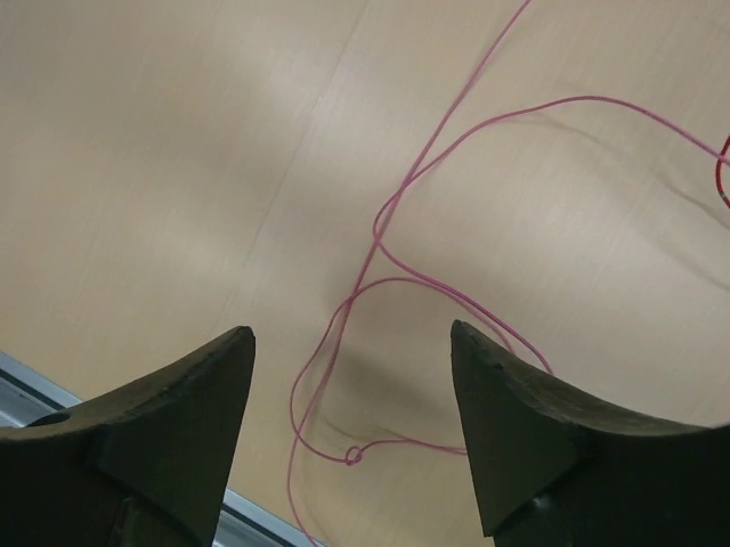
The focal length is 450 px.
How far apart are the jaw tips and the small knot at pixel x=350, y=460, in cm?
approximately 9.4 cm
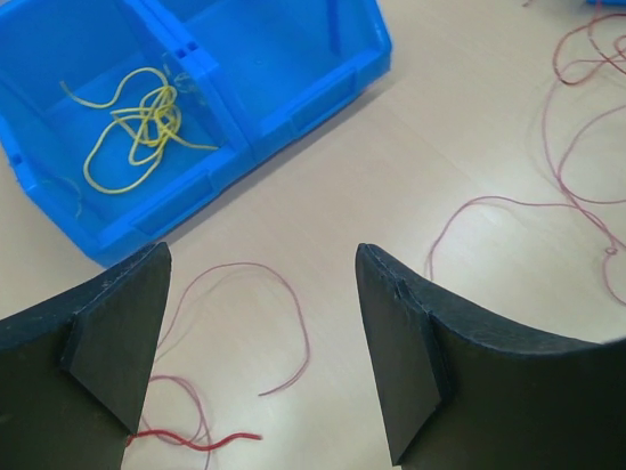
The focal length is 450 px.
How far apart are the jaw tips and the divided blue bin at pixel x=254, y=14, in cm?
approximately 41.4 cm
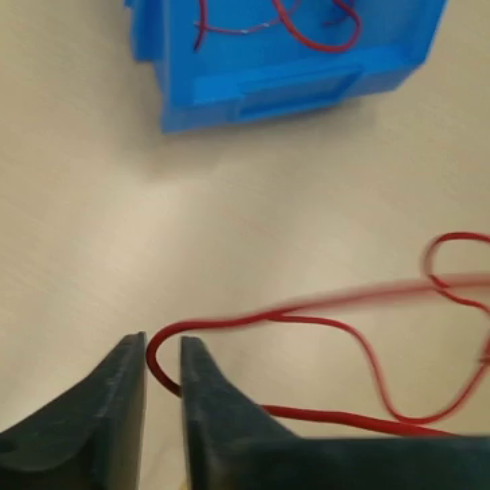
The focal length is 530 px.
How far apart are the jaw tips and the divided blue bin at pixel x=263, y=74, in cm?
approximately 18.2 cm
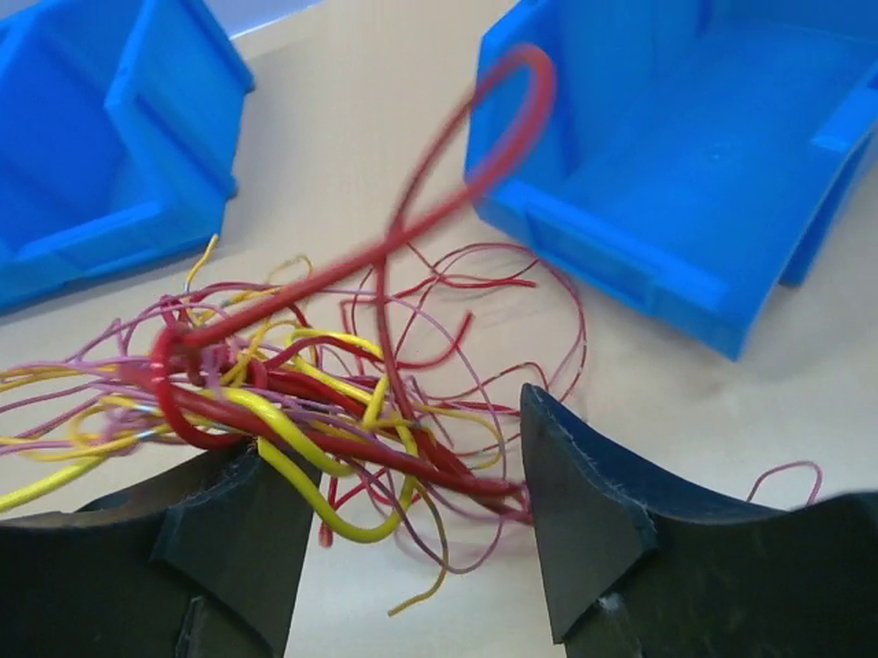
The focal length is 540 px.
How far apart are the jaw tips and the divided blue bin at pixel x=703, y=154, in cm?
approximately 25.0 cm
